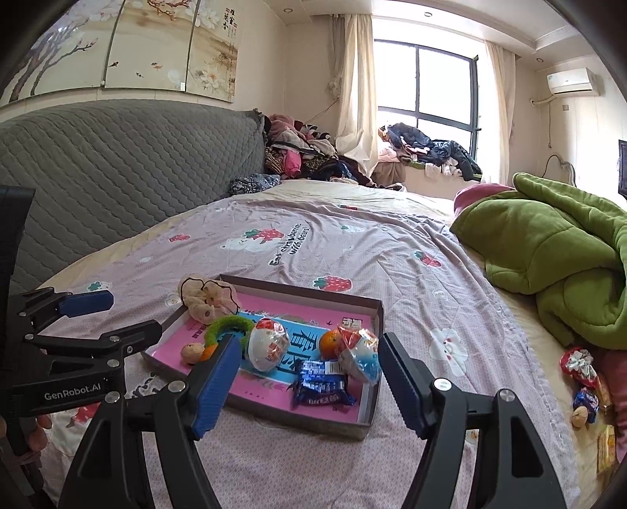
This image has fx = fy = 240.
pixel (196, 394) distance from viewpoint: 6.9 centimetres
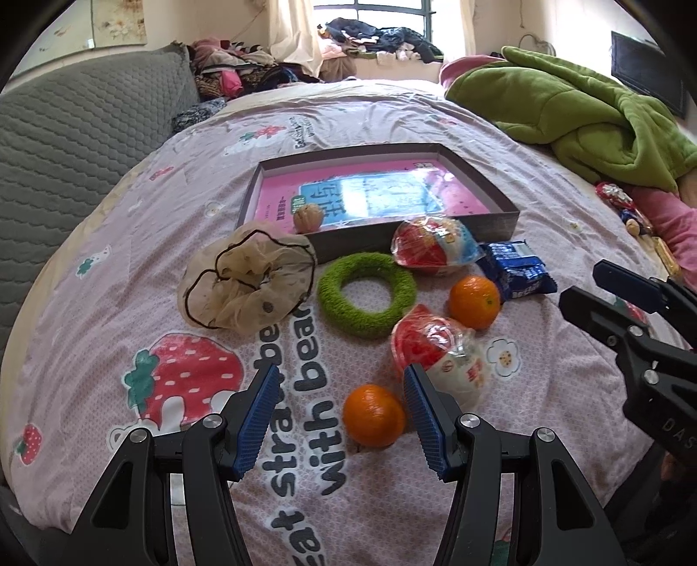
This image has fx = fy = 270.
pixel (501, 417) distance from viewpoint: 14.6 centimetres
